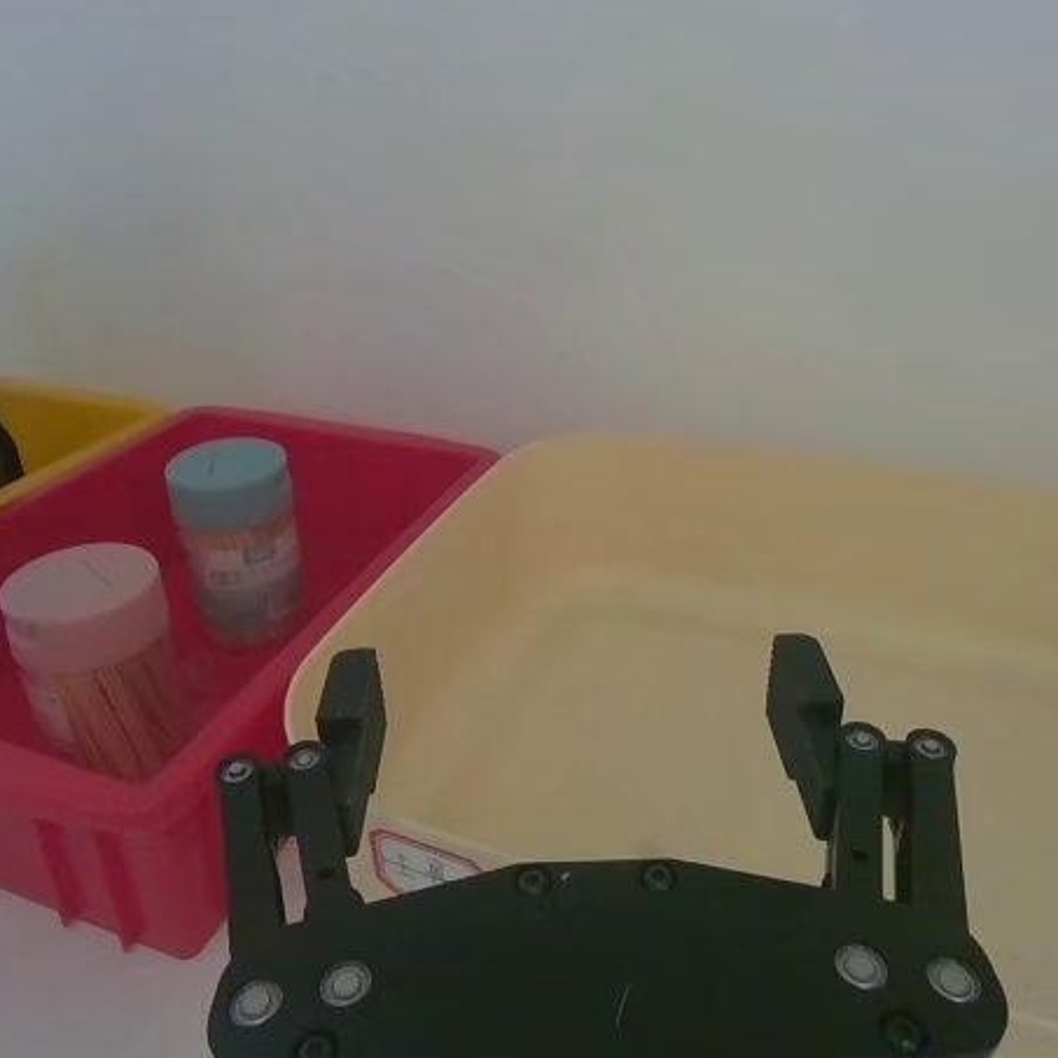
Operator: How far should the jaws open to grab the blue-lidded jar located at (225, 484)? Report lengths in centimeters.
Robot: 4.3 cm.
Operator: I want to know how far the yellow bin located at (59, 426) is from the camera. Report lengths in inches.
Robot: 19.2 in.
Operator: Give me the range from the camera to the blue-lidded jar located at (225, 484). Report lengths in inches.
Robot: 14.2 in.
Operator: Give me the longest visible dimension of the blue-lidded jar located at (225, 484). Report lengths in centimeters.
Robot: 8.9 cm.
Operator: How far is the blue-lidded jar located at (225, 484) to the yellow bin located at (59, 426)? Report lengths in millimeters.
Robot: 187 mm.
